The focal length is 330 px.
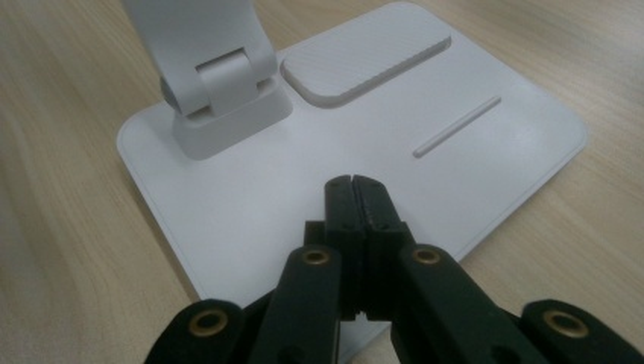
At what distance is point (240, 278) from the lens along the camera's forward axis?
4.11 inches

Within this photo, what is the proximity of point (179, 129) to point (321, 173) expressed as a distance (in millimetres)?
54

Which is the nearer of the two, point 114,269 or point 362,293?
point 362,293

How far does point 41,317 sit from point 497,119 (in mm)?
189

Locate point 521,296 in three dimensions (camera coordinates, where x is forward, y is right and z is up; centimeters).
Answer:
(11.8, 7.2, -4.1)

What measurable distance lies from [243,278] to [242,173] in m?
0.038

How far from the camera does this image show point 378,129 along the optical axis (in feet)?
0.445

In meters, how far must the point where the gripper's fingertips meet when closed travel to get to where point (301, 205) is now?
0.017

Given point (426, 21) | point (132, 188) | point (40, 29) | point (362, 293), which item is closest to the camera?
point (362, 293)

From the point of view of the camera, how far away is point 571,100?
17.5 cm

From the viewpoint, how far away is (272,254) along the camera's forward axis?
10.9cm

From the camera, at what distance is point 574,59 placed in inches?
7.66

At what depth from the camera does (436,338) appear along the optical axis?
0.170ft

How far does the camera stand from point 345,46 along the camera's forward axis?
156 mm

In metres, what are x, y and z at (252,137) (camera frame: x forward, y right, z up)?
(0.130, -0.027, 0.018)

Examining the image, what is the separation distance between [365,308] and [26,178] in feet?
0.511

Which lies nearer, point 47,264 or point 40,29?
point 47,264

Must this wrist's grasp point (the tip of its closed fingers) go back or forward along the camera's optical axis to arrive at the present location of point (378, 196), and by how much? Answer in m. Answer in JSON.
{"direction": "back", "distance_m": 0.022}

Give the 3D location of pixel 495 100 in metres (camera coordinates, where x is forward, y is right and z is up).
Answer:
(0.148, 0.078, 0.037)

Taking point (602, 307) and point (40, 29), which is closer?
point (602, 307)

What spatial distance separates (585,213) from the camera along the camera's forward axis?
13.7 centimetres

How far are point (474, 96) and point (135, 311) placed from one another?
0.161m

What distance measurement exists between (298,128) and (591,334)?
0.107 metres

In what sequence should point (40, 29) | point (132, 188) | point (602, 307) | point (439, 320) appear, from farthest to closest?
point (40, 29) > point (132, 188) > point (602, 307) > point (439, 320)

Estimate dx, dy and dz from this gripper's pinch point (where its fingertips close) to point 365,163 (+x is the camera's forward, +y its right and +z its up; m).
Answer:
(0.015, 0.008, 0.014)

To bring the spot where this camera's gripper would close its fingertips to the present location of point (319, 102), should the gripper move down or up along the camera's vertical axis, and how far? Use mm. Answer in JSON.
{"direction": "up", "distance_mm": 40}

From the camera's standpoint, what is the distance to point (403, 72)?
0.153 meters
